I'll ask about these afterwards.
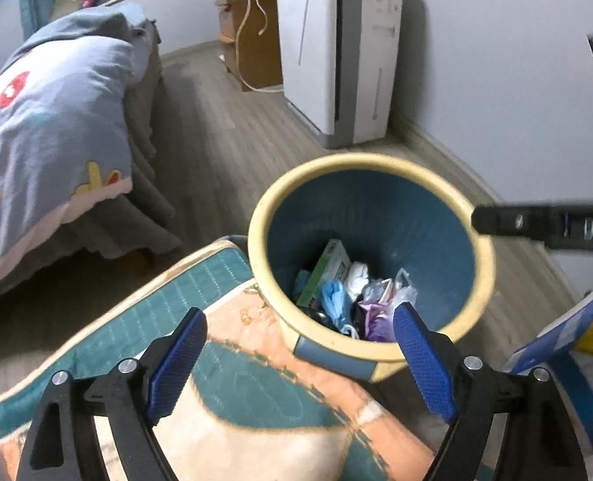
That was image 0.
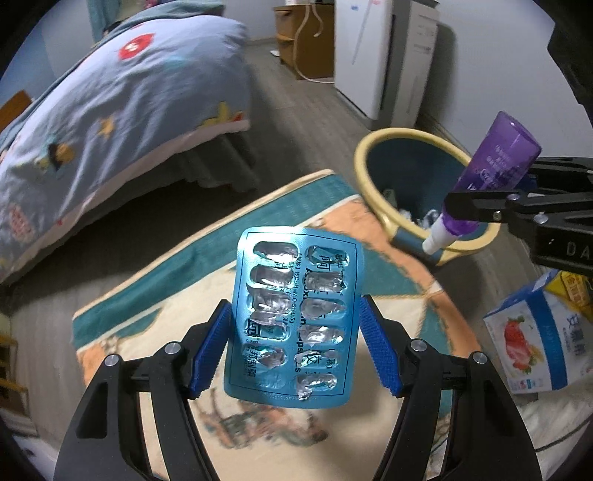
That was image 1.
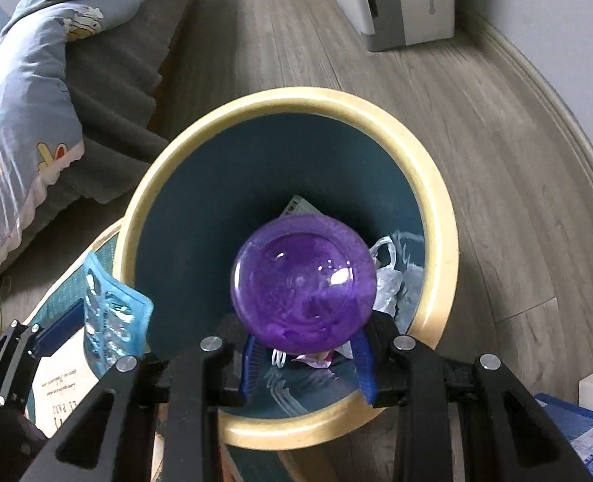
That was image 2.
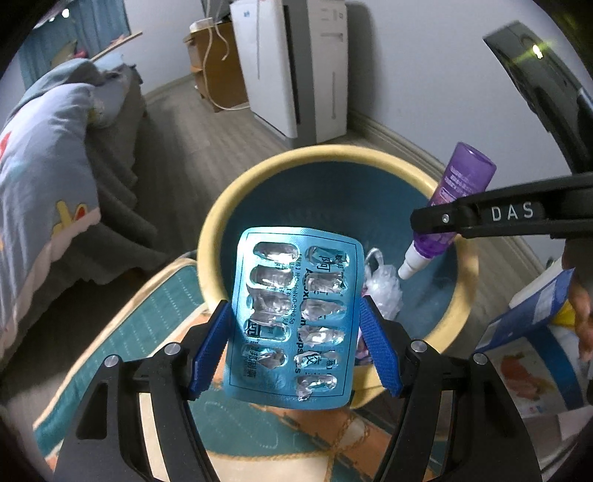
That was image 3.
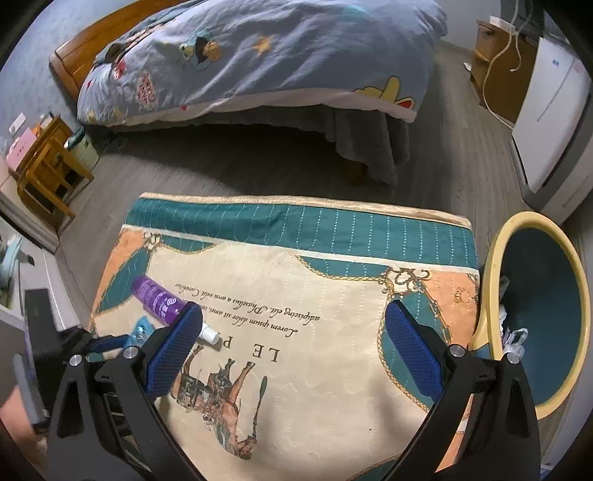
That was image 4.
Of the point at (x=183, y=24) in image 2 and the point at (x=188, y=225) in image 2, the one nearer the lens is the point at (x=188, y=225) in image 2.
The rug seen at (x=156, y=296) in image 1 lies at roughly 25.0 centimeters from the camera.
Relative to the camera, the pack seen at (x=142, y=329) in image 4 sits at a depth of 21.2 centimeters.
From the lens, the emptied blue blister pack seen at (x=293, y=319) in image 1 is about 10.7 centimeters away.
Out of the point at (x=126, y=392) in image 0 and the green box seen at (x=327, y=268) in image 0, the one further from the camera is the green box seen at (x=327, y=268) in image 0.
